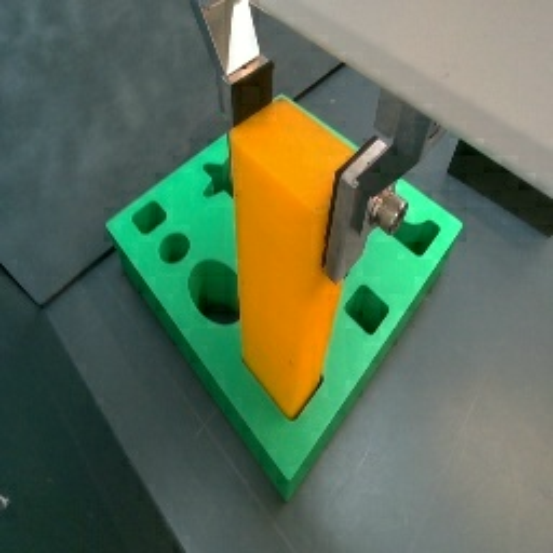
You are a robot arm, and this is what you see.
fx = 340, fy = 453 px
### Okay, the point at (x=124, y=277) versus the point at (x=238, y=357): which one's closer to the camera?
The point at (x=238, y=357).

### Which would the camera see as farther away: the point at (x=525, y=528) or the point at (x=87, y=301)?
The point at (x=87, y=301).

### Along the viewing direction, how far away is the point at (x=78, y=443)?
22.3 cm.

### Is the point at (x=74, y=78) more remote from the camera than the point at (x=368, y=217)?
Yes.

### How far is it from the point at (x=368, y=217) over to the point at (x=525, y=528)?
24.0 cm.

